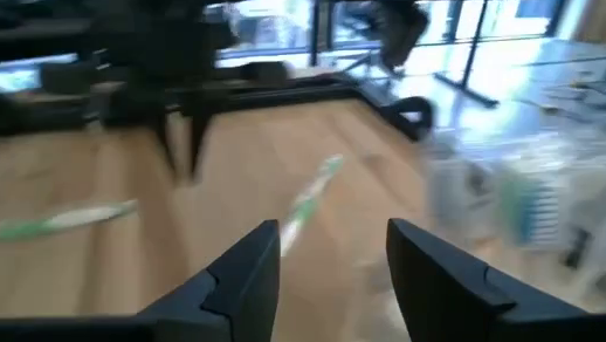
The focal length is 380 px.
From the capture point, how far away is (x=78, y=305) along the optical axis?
29.0 centimetres

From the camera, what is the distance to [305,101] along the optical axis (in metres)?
0.64

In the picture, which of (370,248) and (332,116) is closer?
(370,248)

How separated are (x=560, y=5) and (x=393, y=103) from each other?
452.9cm

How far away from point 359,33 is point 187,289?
3.15m

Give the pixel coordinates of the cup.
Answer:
(530,207)

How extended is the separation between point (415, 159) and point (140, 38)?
36.1cm

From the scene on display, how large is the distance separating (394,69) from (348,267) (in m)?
2.80

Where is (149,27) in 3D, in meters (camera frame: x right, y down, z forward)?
(-0.107, -0.100, 0.262)

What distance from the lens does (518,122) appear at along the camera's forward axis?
2.53 metres

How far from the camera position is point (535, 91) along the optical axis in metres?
2.95

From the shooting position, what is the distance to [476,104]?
278.5 centimetres

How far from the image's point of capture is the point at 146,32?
262mm

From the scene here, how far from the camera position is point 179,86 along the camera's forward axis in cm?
28.2

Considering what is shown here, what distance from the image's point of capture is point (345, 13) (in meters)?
3.00

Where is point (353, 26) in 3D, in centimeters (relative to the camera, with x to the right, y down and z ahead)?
(40.5, -114.9, 299.1)

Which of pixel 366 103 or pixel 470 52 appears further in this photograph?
pixel 470 52

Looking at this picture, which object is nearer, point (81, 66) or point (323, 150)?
point (81, 66)
